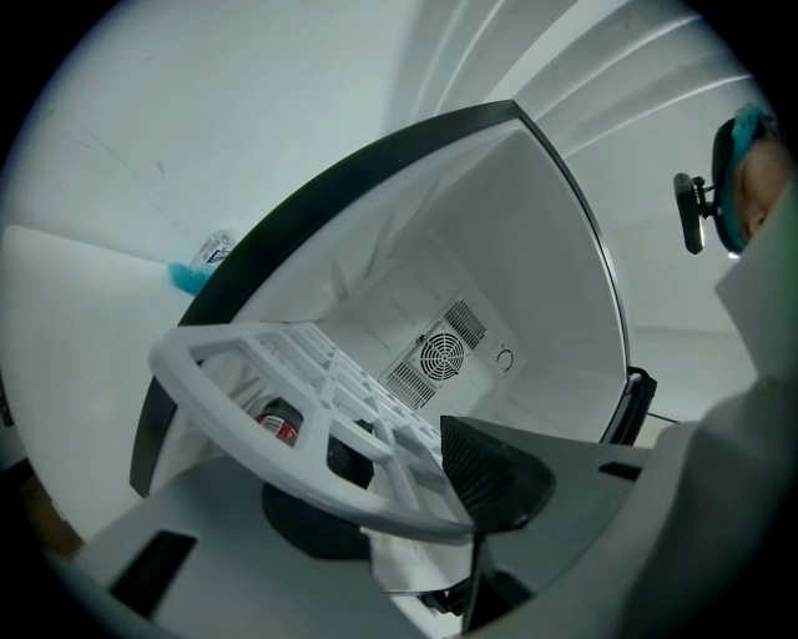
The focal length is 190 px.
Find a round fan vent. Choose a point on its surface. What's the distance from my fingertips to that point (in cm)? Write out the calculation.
Where the fingertips would meet: at (418, 408), depth ≈ 11.0 cm
Round fan vent: at (440, 357), depth ≈ 30.2 cm
Ahead = object depth - fingertip depth = 30.2 - 11.0 = 19.2 cm
Right of the fingertips ≈ 5.0 cm
Down from the fingertips ≈ 0.5 cm
Distance = √(ahead² + right² + down²) = √(19.2² + 5.0² + 0.5²) = 19.8 cm
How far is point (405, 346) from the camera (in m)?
0.286
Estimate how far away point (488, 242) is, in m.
0.221
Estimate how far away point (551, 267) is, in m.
0.176
